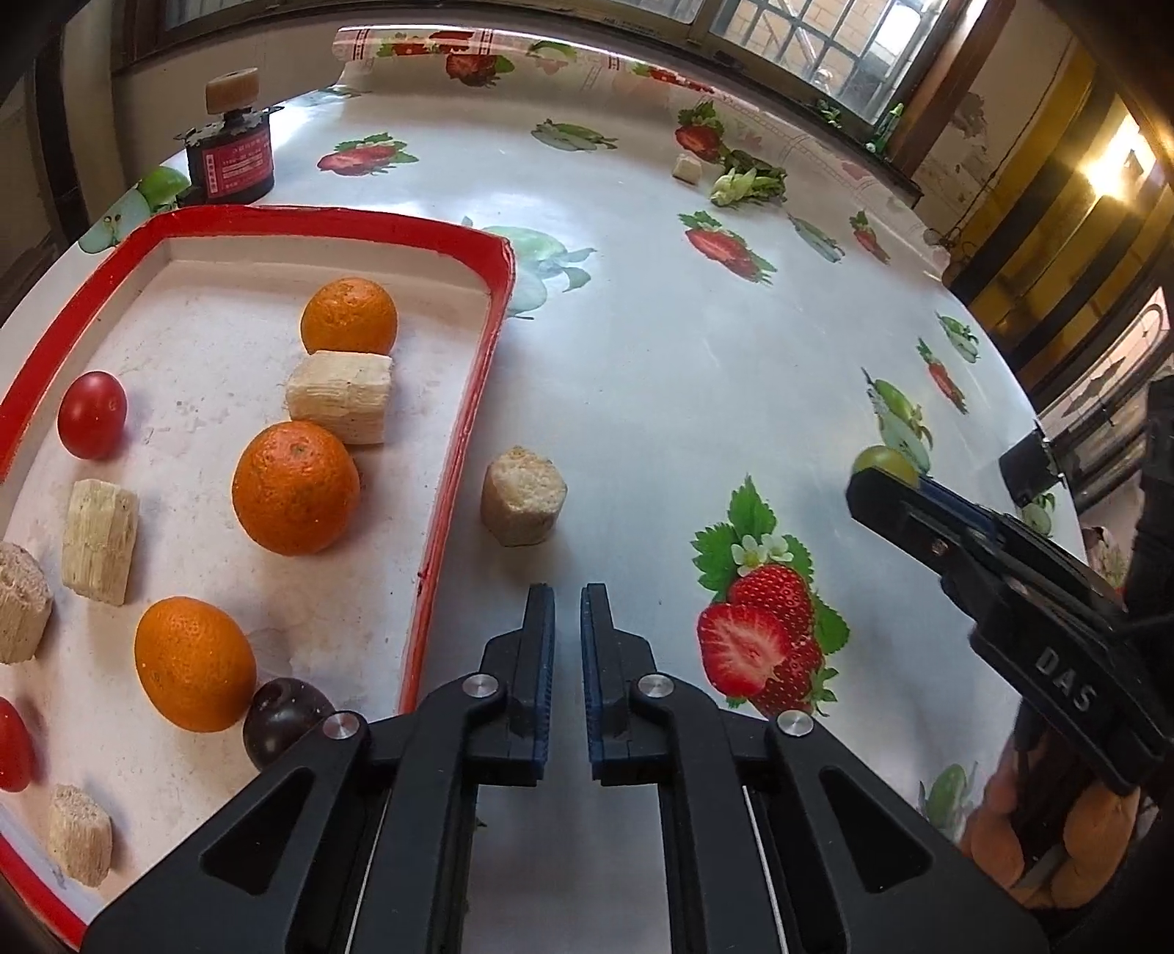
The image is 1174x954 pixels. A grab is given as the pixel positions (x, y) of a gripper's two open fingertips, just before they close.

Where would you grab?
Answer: [[226, 561], [384, 456]]

